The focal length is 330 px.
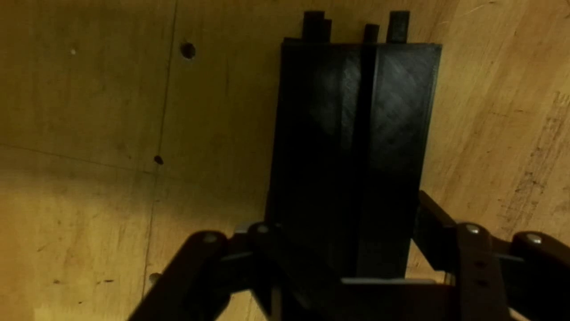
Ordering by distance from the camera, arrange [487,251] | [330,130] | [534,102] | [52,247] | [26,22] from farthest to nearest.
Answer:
[52,247]
[534,102]
[26,22]
[330,130]
[487,251]

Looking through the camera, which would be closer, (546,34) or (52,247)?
(546,34)

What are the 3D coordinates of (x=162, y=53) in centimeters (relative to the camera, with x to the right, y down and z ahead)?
(-7.1, -6.3, 18.8)

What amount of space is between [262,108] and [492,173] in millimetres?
157

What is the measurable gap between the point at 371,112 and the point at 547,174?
157 millimetres

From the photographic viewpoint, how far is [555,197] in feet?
0.729

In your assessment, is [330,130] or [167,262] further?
[167,262]

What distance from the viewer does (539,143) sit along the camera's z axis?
21.0 centimetres

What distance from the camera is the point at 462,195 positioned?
0.724 feet

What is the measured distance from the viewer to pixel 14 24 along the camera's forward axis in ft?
0.594

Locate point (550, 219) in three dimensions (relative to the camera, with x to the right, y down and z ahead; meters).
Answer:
(0.184, 0.039, 0.227)

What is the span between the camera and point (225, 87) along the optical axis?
7.68 inches

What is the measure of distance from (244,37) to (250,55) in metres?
0.010

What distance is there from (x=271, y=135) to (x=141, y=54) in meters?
0.088

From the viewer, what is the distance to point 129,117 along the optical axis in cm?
19.9

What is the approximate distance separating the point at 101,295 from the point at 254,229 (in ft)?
0.613

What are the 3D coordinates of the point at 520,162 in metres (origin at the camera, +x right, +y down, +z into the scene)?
(0.153, 0.000, 0.214)

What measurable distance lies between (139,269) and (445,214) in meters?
0.204

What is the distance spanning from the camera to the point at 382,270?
16.4cm

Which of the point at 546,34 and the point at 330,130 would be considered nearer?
the point at 330,130

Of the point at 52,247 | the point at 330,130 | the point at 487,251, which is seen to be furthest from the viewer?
the point at 52,247

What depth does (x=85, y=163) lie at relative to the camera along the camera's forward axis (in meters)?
0.208

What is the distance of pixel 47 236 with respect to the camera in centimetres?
22.4
